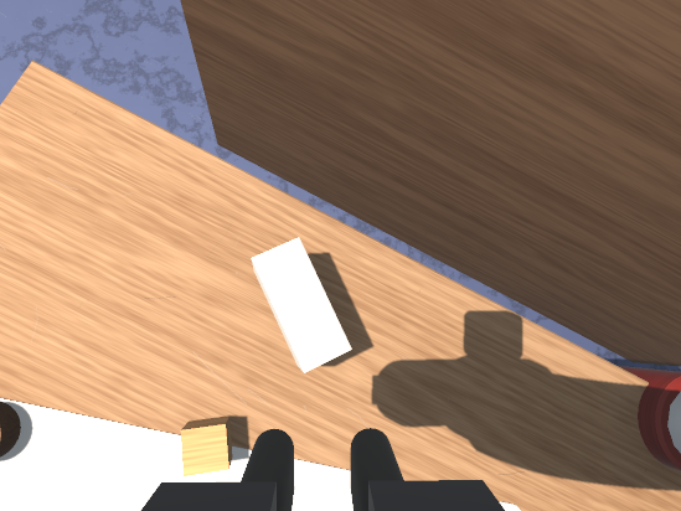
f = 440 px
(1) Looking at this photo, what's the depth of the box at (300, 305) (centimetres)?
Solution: ~30.7 cm.
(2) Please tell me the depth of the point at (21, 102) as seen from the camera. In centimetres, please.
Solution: ~36.9 cm.
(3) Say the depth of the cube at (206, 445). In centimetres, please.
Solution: ~31.5 cm.
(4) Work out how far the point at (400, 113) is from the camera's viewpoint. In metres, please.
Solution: ~0.588 m.
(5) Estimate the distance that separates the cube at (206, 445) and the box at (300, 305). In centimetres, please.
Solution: ~12.6 cm.
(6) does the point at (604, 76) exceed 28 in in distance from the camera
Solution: No.
